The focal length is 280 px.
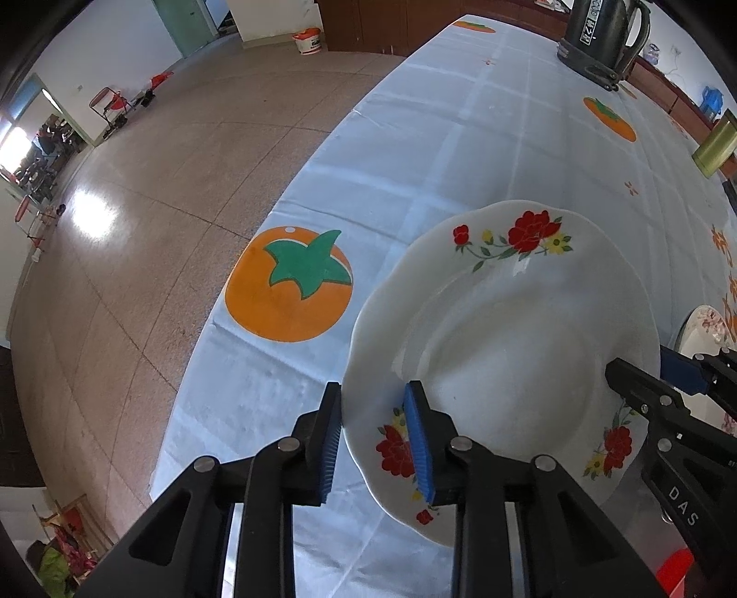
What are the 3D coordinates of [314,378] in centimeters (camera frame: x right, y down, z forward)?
(-3.2, 3.5, 15.6)

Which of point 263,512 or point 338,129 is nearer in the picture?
point 263,512

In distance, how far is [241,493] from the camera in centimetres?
6.2

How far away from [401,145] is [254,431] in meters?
0.233

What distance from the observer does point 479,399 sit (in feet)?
0.430

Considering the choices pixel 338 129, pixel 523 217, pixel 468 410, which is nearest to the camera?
pixel 523 217

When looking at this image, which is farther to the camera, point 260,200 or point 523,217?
point 260,200

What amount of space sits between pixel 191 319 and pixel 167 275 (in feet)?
1.162

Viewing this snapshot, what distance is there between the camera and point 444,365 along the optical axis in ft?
0.436

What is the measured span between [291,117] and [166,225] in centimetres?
103.8

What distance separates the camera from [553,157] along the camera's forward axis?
18.4 cm

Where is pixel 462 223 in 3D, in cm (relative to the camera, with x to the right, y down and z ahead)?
(3.8, -3.9, 10.9)

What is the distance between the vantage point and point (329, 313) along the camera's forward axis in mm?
166

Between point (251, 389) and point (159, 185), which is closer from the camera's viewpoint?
point (251, 389)

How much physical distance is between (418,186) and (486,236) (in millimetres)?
93

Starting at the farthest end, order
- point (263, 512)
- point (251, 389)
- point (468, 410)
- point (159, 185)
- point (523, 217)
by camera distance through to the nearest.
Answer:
point (159, 185), point (251, 389), point (468, 410), point (523, 217), point (263, 512)

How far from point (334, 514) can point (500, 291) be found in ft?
0.501

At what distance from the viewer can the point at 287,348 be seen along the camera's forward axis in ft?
0.532

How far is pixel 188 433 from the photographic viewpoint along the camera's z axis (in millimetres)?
153

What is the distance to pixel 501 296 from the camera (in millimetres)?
130

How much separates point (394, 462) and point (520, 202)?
5.06 inches

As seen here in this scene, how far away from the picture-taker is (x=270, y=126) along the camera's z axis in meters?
1.442

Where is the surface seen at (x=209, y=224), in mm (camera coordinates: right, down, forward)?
(-851, -486, 1260)
